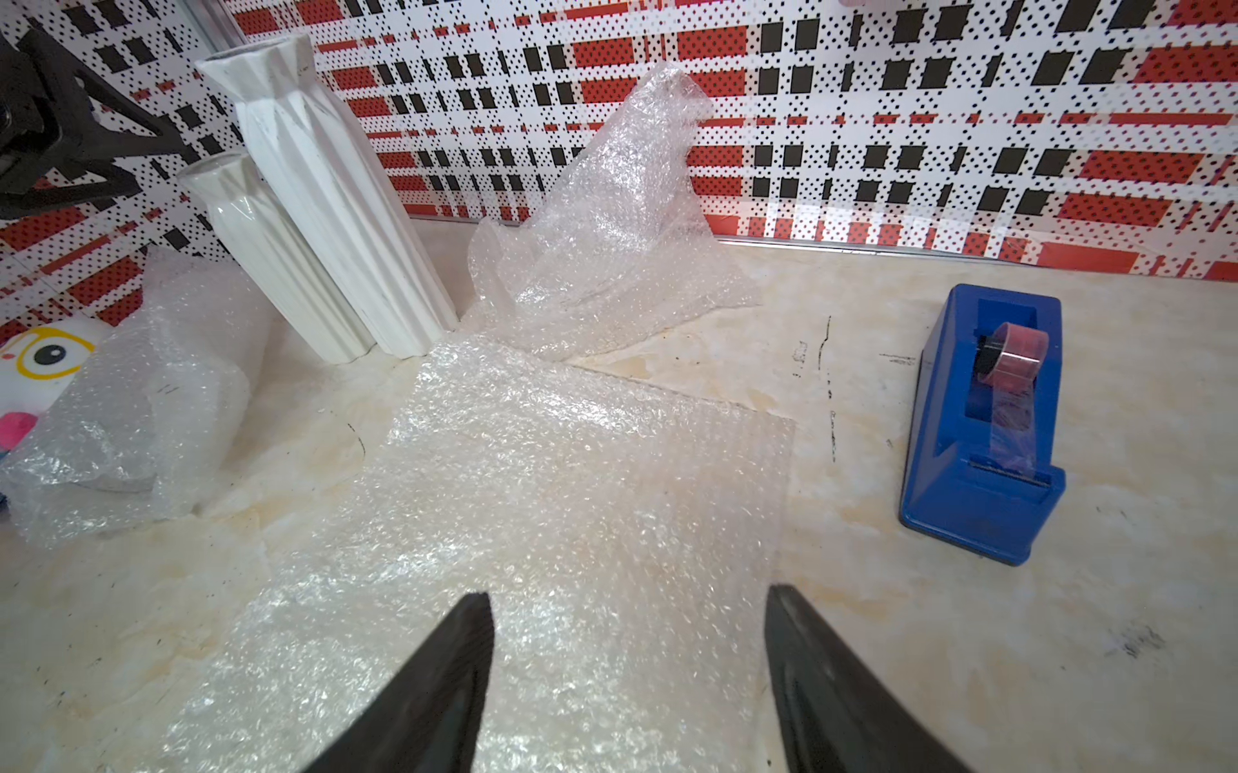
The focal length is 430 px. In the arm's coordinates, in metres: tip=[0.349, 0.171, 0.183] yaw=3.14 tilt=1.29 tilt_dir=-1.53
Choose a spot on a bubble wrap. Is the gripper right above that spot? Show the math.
Bubble wrap: at (578, 492)
Spot straight below the gripper: (675, 766)
Offset right in the picture ≈ -0.058 m
Offset up in the picture ≈ 0.143 m
Picture right, in the arm's axes = (cos(yaw), sin(yaw)) = (cos(3.14), sin(3.14)) = (-1.000, 0.002)
Picture up, in the arm's axes = (-sin(yaw), cos(yaw)) = (-0.002, -1.000)
Move = offset right × picture right + offset up × picture up = -0.058 × (-1.000, 0.002) + 0.143 × (-0.002, -1.000) = (0.058, -0.143) m
New position = tip + move = (0.349, 0.171) + (0.058, -0.143) = (0.407, 0.028) m
Length of the move = √(0.058² + (-0.143)²) = 0.154 m
Lined up (within 0.02 m)? 0.154 ≥ 0.02, so no
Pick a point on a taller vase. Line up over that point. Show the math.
Taller vase: at (303, 133)
Spot straight below the gripper: (675, 766)
Offset right in the picture ≈ -0.222 m
Offset up in the picture ≈ 0.293 m
Picture right, in the arm's axes = (cos(yaw), sin(yaw)) = (cos(3.14), sin(3.14)) = (-1.000, 0.002)
Picture up, in the arm's axes = (-sin(yaw), cos(yaw)) = (-0.002, -1.000)
Move = offset right × picture right + offset up × picture up = -0.222 × (-1.000, 0.002) + 0.293 × (-0.002, -1.000) = (0.221, -0.293) m
New position = tip + move = (0.349, 0.171) + (0.221, -0.293) = (0.570, -0.122) m
Length of the move = √(0.221² + (-0.293)²) = 0.367 m
Lined up already (within 0.02 m)? 0.367 ≥ 0.02, so no
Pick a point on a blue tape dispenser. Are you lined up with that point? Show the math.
Blue tape dispenser: at (982, 481)
Spot straight below the gripper: (675, 766)
Offset right in the picture ≈ 0.168 m
Offset up in the picture ≈ 0.095 m
Picture right, in the arm's axes = (cos(yaw), sin(yaw)) = (cos(3.14), sin(3.14)) = (-1.000, 0.002)
Picture up, in the arm's axes = (-sin(yaw), cos(yaw)) = (-0.002, -1.000)
Move = offset right × picture right + offset up × picture up = 0.168 × (-1.000, 0.002) + 0.095 × (-0.002, -1.000) = (-0.168, -0.095) m
New position = tip + move = (0.349, 0.171) + (-0.168, -0.095) = (0.181, 0.076) m
Length of the move = √((-0.168)² + (-0.095)²) = 0.193 m
Lined up (within 0.02 m)? 0.193 ≥ 0.02, so no
